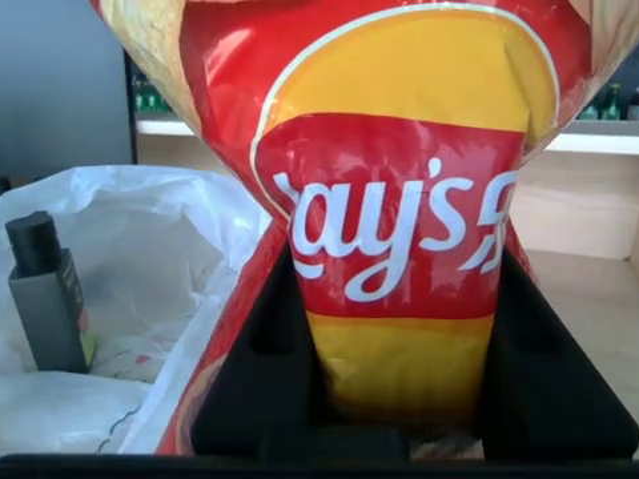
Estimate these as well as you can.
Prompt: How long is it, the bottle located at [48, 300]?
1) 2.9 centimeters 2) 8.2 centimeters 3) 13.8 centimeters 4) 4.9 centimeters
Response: 3

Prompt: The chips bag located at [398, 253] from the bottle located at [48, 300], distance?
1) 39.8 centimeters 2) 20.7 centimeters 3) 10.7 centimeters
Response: 1

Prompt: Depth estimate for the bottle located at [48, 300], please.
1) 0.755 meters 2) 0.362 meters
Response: 2

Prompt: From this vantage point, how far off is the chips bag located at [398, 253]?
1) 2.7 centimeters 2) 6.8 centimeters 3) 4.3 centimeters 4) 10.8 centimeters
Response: 2

